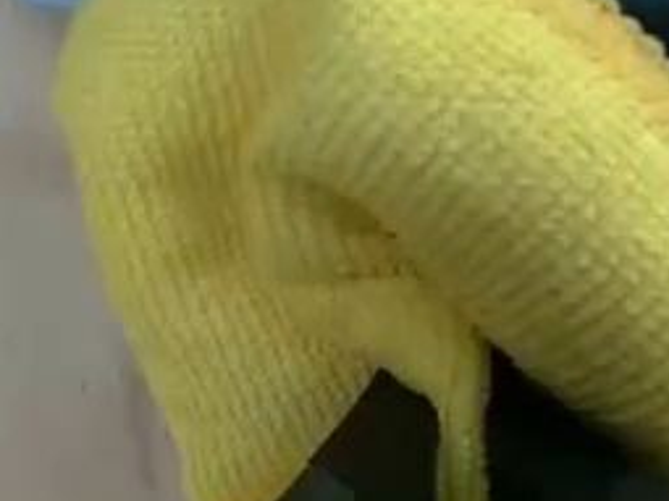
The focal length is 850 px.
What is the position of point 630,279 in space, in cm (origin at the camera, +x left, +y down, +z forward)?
(-2.7, 0.3, 7.5)

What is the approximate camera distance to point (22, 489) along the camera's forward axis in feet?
0.61

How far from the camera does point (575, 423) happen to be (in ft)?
0.26

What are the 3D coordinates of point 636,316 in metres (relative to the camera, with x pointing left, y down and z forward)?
(-0.027, 0.006, 0.075)

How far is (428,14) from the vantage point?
81 mm

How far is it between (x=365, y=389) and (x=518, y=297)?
0.072 feet

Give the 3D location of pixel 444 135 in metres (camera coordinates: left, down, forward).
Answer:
(-0.010, -0.011, 0.077)

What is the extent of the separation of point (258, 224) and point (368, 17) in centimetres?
2.4

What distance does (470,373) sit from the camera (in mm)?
83

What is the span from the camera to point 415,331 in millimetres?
85

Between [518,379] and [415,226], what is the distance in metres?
0.02

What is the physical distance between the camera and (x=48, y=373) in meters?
0.20

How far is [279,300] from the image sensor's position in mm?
92

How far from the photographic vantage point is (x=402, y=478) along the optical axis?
0.07 metres

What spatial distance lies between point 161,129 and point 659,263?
52mm

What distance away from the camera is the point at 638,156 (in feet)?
0.25

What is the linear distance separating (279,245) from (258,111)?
0.01 metres
